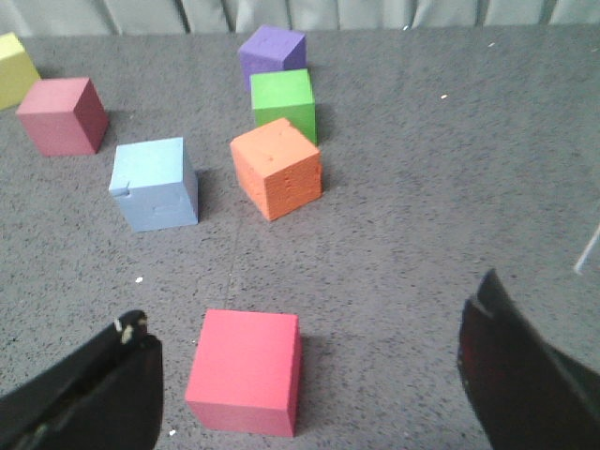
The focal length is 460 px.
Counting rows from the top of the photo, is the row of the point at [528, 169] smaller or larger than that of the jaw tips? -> smaller
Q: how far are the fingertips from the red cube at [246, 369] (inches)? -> 7.3 in
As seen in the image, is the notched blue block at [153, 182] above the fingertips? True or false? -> true
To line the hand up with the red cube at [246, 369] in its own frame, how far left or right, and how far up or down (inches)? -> left: 1.4 in, then down: 4.7 in
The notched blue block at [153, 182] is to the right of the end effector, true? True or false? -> false
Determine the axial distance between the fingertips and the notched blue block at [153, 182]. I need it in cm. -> 28.6 cm
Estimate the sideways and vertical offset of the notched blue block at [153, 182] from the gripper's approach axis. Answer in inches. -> left: 5.1 in, then down: 1.7 in
